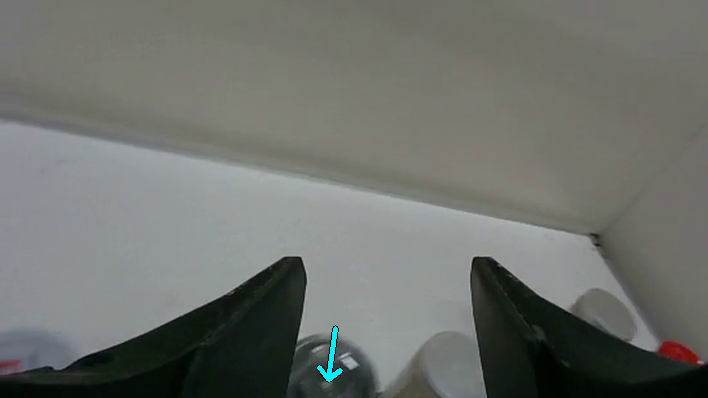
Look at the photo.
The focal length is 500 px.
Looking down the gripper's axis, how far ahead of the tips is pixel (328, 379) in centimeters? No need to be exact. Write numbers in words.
Three centimetres.
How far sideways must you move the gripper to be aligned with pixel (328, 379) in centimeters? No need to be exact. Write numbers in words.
Four centimetres left.
